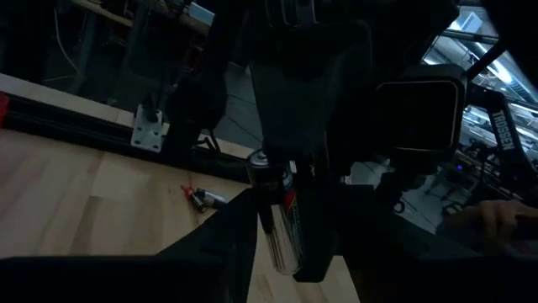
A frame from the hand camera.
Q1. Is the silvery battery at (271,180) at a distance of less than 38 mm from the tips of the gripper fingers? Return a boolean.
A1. true

